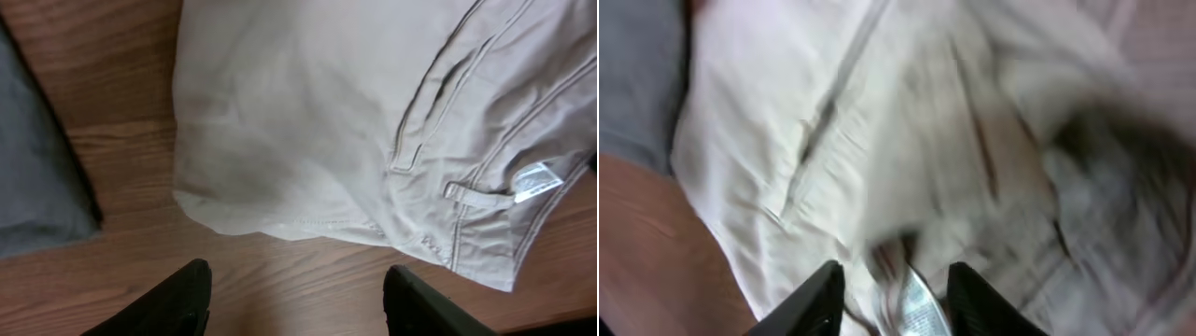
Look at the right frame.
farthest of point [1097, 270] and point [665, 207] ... point [665, 207]
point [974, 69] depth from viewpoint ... 7 inches
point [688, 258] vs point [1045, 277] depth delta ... 8 inches
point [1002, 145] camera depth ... 6 inches
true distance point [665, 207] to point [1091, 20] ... 18 inches
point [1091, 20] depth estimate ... 5 inches
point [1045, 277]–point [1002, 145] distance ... 3 inches
